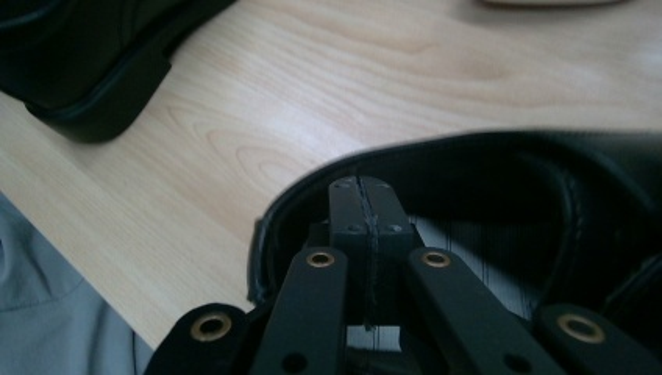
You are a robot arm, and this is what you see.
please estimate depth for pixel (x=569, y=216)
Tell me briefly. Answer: About 4.0 inches from the camera.
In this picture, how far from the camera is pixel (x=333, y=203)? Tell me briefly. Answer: It's roughly 3.6 inches from the lens.
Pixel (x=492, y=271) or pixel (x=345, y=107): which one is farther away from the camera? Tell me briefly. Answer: My answer is pixel (x=345, y=107).
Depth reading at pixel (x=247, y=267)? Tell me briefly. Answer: Around 8.0 inches.
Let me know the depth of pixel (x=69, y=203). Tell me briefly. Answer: I'd say 10.0 inches.
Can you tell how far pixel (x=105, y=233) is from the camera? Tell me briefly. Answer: Roughly 9.3 inches from the viewpoint.
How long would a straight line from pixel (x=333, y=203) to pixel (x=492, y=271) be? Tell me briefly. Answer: About 4.6 inches.
